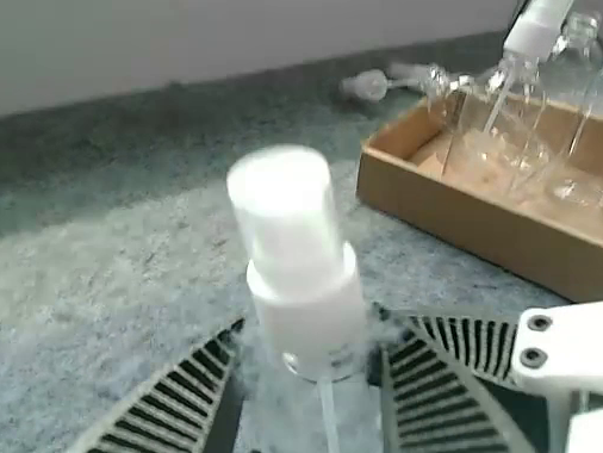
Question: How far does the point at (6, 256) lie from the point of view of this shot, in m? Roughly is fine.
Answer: Roughly 0.29 m from the viewpoint.

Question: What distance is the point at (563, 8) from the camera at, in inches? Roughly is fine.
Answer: The depth is 10 in.

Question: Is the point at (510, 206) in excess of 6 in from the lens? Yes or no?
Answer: Yes

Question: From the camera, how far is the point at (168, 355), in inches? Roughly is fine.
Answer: It's roughly 10 in from the lens.

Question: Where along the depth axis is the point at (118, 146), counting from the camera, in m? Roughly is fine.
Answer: 0.38 m, roughly.

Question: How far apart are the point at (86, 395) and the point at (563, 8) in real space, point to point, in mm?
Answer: Best guess: 282 mm.

